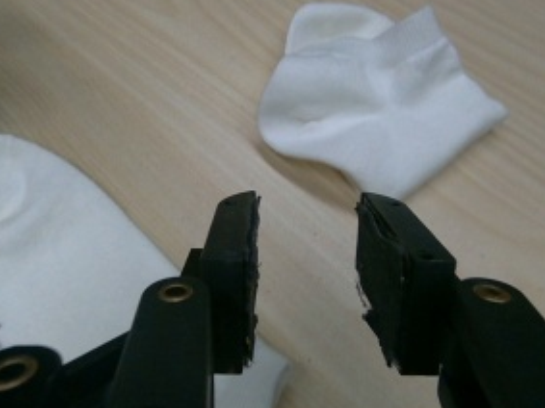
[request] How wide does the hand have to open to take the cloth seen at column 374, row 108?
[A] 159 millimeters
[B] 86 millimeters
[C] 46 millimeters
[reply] [B] 86 millimeters
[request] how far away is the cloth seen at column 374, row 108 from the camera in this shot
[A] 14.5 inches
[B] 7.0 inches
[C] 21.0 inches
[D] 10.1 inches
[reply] [B] 7.0 inches
